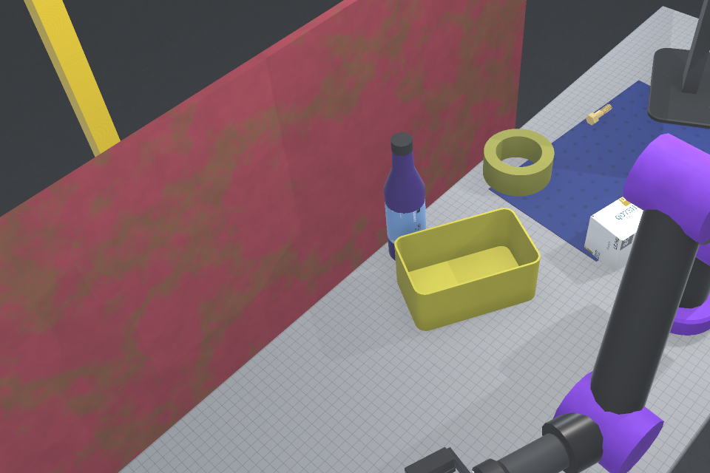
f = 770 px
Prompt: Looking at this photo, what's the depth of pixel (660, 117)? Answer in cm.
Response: About 136 centimeters.

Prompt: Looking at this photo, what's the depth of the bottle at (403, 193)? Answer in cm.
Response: About 109 centimeters.

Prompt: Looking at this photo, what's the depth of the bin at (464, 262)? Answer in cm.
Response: About 119 centimeters.

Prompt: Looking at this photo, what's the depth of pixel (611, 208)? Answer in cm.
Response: About 114 centimeters.

